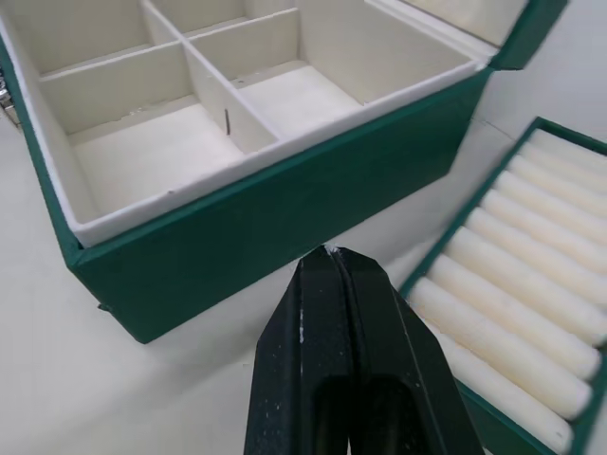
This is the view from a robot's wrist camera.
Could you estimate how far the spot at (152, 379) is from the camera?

I'd say 133 mm.

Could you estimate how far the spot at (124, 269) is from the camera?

I'd say 107 mm.

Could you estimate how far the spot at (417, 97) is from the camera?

I'd say 139 mm.

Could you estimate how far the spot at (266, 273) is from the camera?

I'd say 156 mm.

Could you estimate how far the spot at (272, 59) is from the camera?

I'd say 240 mm.

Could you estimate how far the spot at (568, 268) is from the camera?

I'd say 145 mm.

